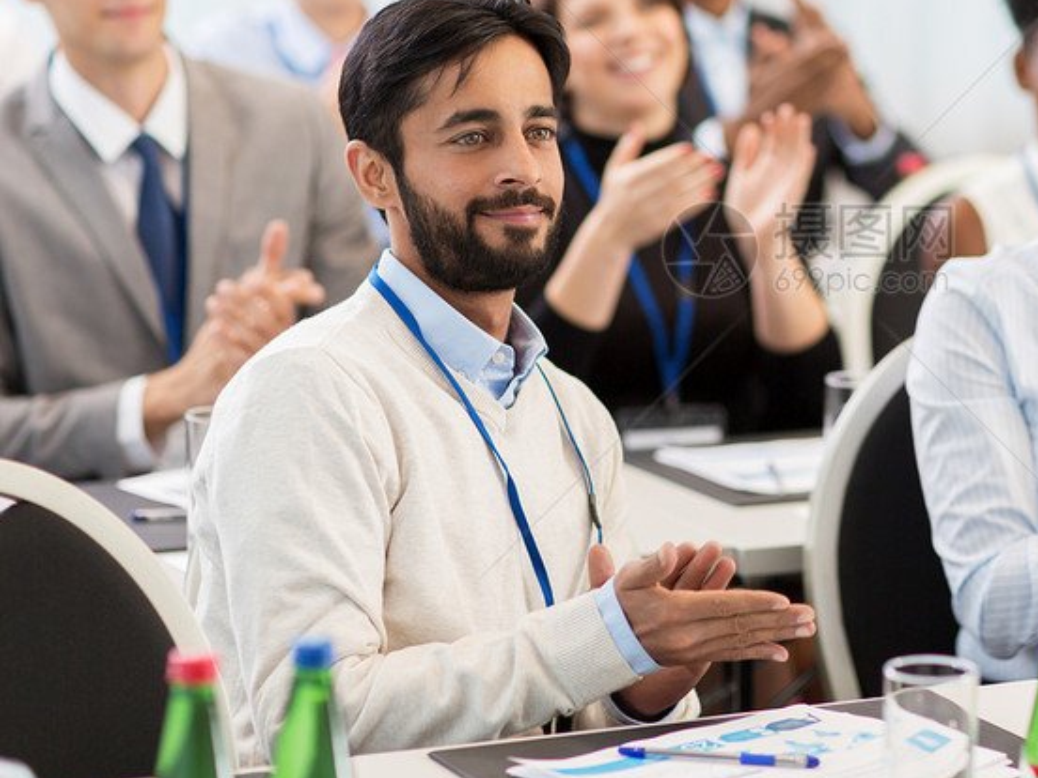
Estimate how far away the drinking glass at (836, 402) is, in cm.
490.1
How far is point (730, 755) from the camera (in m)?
3.741
